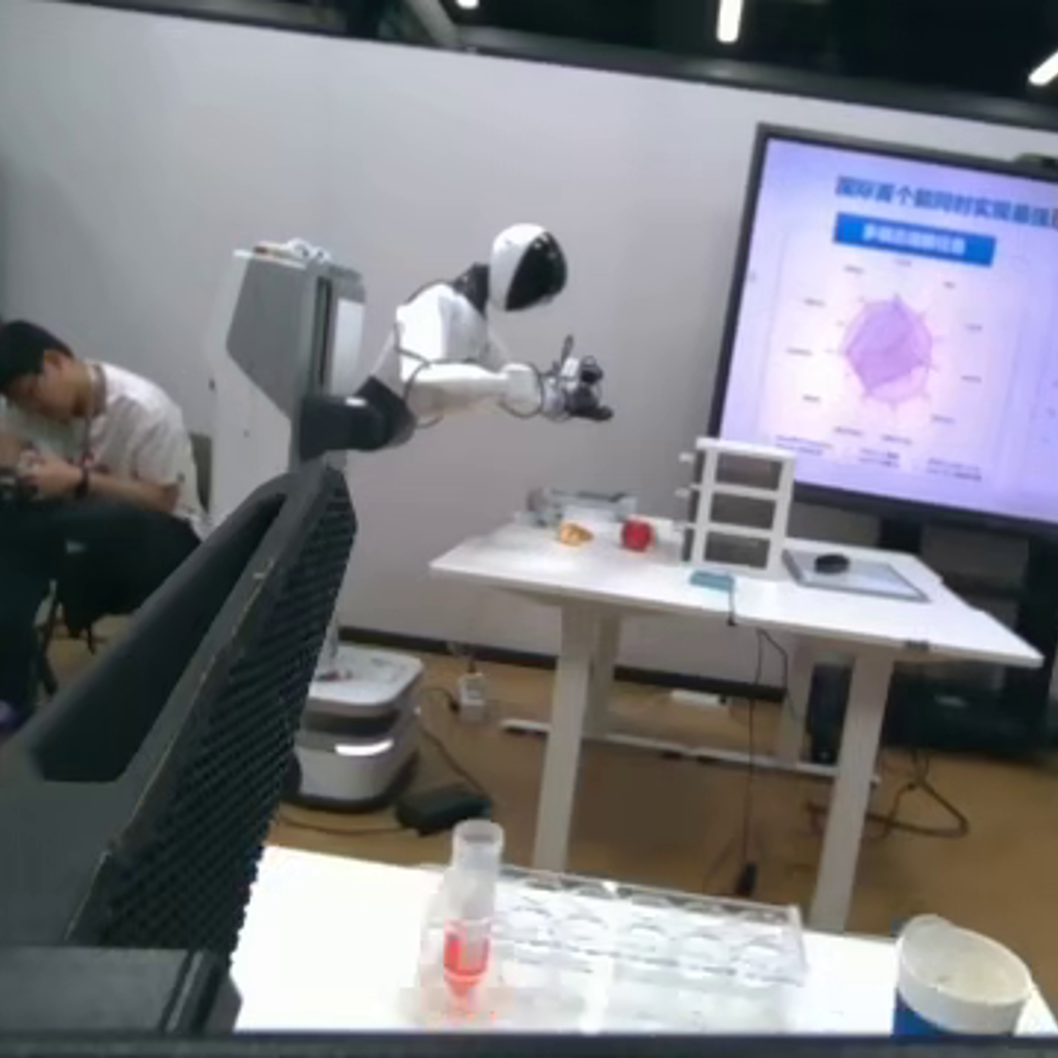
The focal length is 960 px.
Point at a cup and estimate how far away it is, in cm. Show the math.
Position in the image: (965, 985)
Edges: (900, 975), (1030, 975)
Apparent span = 1030 − 900 = 130 px
Physical span ≈ 7.9 cm
Distance from the camera = focal length × physical span / apparent span = 960 × 7.9 / 130 = 58.3 cm
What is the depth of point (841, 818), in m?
1.979
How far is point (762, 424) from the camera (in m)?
3.190
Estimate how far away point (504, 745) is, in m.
2.875
